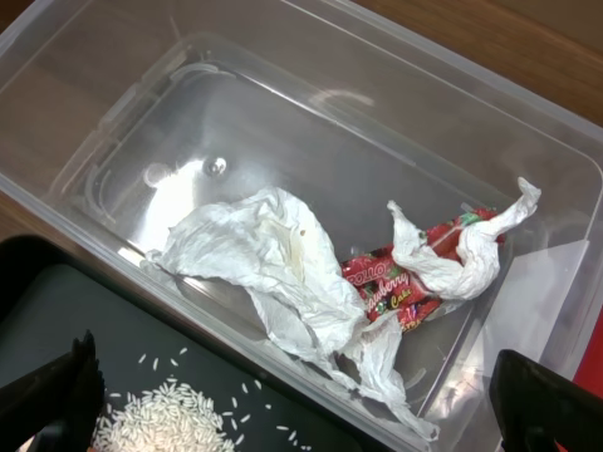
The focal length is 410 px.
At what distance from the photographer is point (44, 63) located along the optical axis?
237 millimetres

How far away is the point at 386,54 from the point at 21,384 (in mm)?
229

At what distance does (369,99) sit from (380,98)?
0.033 ft

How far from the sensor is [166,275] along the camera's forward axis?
0.877 ft

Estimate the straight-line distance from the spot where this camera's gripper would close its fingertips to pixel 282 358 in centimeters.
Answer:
14.4

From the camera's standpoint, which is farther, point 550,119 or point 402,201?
point 402,201

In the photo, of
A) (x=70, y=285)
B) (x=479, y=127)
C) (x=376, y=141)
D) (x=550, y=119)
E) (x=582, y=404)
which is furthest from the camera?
(x=376, y=141)

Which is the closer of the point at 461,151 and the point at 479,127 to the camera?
the point at 479,127

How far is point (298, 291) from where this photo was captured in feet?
0.791

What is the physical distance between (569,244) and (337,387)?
14.7 cm

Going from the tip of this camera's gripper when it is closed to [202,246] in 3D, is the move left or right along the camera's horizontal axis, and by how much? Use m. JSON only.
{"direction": "left", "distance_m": 0.061}

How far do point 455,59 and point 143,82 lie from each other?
227 mm

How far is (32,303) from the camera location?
271 mm

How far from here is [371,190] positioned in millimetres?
302

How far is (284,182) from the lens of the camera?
30.2 centimetres

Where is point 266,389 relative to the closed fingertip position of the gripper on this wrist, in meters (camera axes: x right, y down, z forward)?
(-0.020, 0.070, 0.163)

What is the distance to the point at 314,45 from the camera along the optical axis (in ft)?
0.866

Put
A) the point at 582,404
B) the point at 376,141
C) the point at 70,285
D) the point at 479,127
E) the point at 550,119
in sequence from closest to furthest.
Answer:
the point at 582,404 → the point at 550,119 → the point at 479,127 → the point at 70,285 → the point at 376,141

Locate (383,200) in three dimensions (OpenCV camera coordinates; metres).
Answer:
(0.060, -0.019, 0.300)

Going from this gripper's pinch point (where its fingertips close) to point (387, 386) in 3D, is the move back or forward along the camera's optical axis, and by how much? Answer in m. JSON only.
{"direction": "forward", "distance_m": 0.131}

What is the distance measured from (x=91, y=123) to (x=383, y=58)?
0.693ft

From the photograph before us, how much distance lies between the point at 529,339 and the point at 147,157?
0.899ft

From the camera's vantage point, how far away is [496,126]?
0.763ft

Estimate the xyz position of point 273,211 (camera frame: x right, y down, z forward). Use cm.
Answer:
(-1.8, -0.9, 25.7)

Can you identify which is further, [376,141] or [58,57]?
[376,141]

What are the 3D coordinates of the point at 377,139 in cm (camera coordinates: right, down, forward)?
(5.8, -6.5, 31.0)

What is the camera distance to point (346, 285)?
0.786 feet
